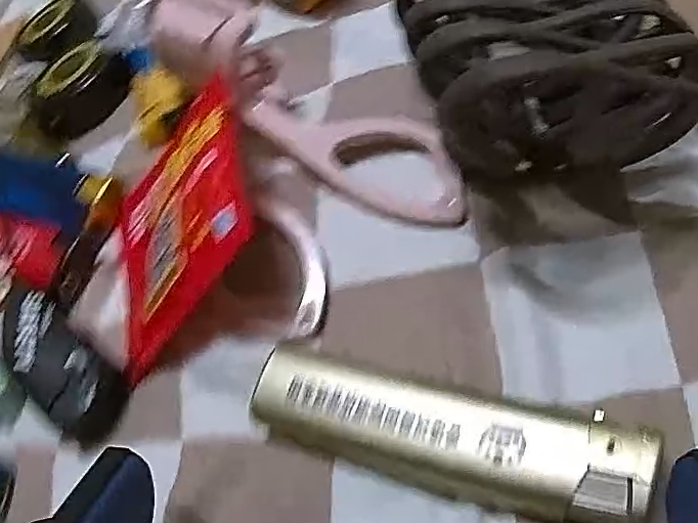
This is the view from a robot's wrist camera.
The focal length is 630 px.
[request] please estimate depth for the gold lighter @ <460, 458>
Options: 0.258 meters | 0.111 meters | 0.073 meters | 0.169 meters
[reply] 0.111 meters
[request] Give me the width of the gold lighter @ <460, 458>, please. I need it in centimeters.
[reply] 2.1 centimeters.
